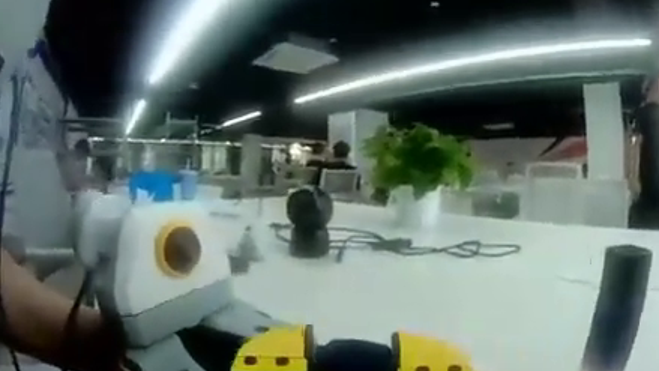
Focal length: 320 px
Prompt: If the green plant at pixel (x=416, y=156) and the tall dark cylinder at pixel (x=623, y=289) were packed into a tray keeping their left-to-right order from the photo, which end would the green plant at pixel (x=416, y=156) go in, left or right?
Response: Left.

Prompt: In the OpenGL convention, where the camera looks down the negative z axis, which object has a z value nearer to zero, the green plant at pixel (x=416, y=156) or the tall dark cylinder at pixel (x=623, y=289)?
Response: The tall dark cylinder.

Prompt: If a laser dot intended for the green plant at pixel (x=416, y=156) fell on the tall dark cylinder at pixel (x=623, y=289), would the dot be off to the left or right of where it should be?
Response: Right.

Prompt: If the gripper always grabs whichever remaining object is closest to the camera, would it grab the green plant at pixel (x=416, y=156) earlier than the tall dark cylinder at pixel (x=623, y=289)?
Response: No.

